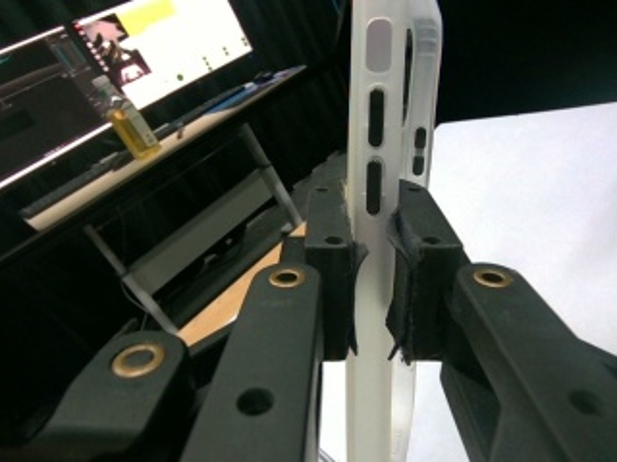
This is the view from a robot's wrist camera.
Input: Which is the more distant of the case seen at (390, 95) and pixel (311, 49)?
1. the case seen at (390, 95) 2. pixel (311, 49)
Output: 2
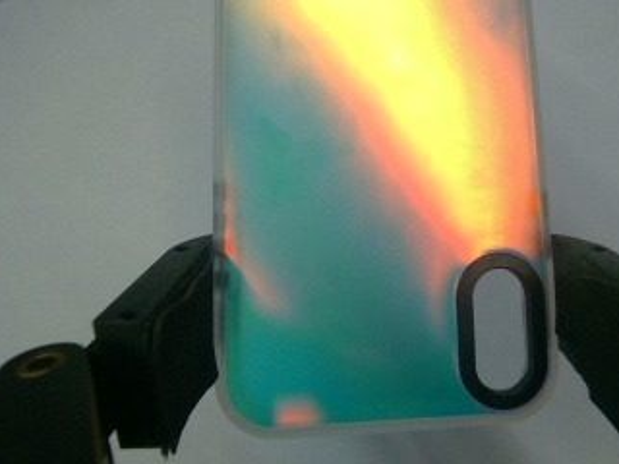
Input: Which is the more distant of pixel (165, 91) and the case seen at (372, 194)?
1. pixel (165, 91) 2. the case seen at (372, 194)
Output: 1
